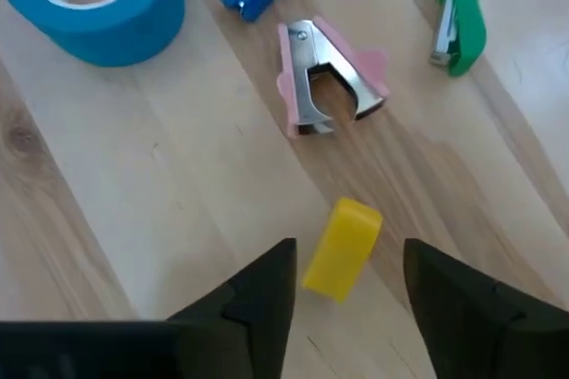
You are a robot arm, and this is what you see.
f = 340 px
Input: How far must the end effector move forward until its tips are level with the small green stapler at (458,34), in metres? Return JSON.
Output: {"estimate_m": 0.067}
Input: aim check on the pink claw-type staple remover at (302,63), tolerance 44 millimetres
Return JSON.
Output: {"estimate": false}
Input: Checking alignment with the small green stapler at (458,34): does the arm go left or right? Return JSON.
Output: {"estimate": "right"}
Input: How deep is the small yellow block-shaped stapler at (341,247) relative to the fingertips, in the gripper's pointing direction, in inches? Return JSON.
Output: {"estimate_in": 0.6}
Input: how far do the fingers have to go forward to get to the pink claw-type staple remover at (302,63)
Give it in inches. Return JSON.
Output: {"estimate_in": 2.2}
